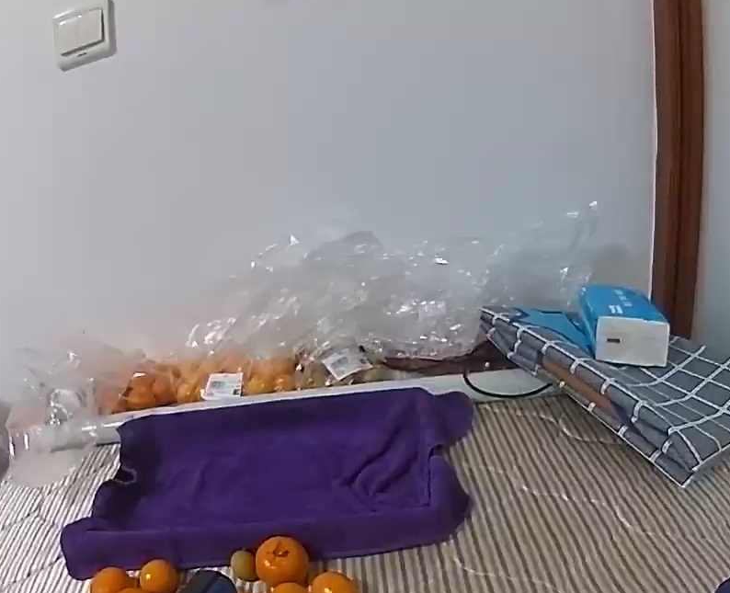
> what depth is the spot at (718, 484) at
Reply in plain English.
Around 43.5 cm.
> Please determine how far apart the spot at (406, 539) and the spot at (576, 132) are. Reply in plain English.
About 59.1 cm, straight-line.
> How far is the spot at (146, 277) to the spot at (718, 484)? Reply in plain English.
I get 75.0 cm.
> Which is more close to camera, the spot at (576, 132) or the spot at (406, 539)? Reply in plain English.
Pretty sure it's the spot at (406, 539).
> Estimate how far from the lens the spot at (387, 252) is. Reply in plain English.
75.9 cm, roughly.
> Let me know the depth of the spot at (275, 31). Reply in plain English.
The camera is 68.4 cm from the spot at (275, 31).
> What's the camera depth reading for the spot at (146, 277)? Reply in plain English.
About 76.8 cm.
